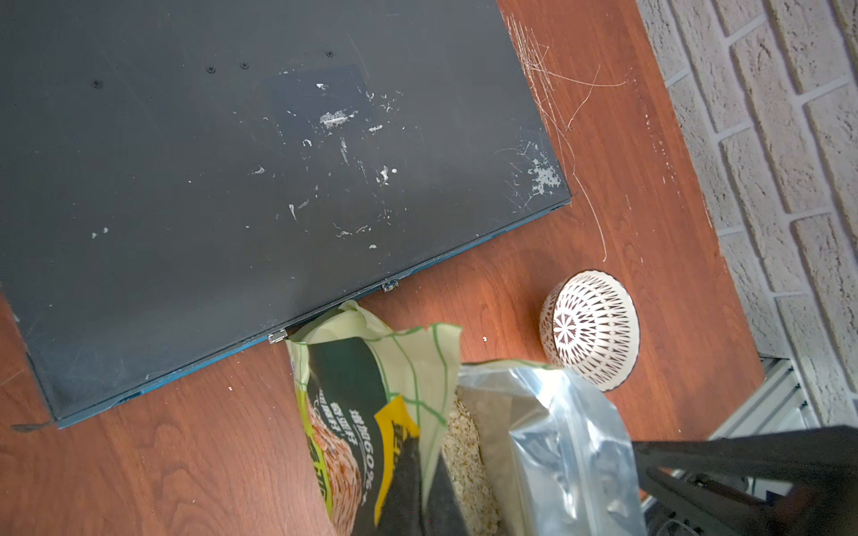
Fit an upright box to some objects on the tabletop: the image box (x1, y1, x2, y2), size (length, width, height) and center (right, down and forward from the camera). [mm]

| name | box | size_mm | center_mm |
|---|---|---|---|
| white patterned bowl | [539, 270, 640, 391] | [110, 102, 50] | [169, 64, 336] |

